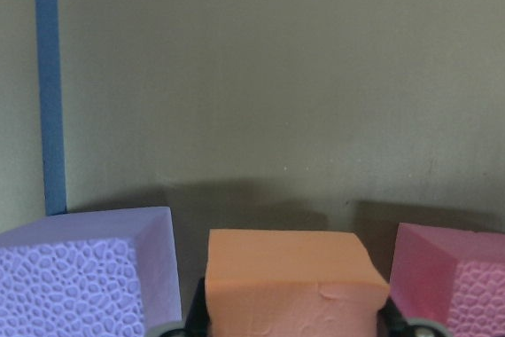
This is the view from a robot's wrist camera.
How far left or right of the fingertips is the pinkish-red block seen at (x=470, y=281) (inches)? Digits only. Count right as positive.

2.4

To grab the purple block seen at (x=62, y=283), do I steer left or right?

left

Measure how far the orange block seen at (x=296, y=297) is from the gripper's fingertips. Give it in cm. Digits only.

2.8

